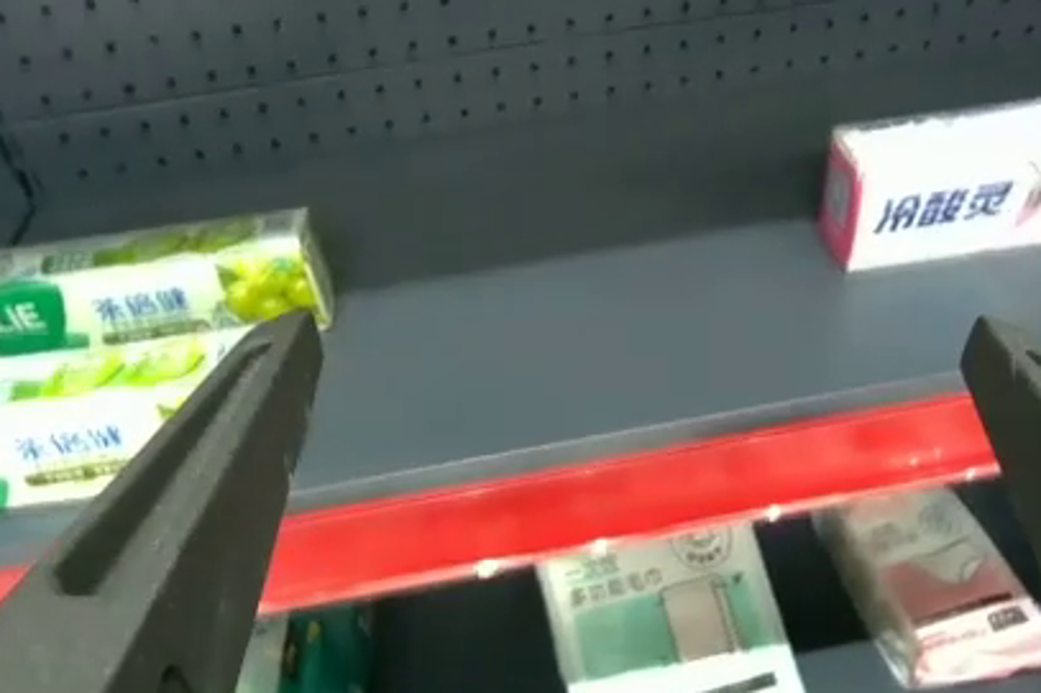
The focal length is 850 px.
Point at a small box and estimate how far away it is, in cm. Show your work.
Position in the image: (952, 617)
Edges: (867, 623), (1002, 555)
Apparent size = √((1002 - 867)² + (623 - 555)²) = 151 px
Real size ≈ 12.8 cm
Distance = focal length · real size / apparent size = 850 · 12.8 / 151 = 72.1 cm
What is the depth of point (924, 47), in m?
0.571
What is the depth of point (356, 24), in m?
0.519
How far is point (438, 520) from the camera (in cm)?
34.5
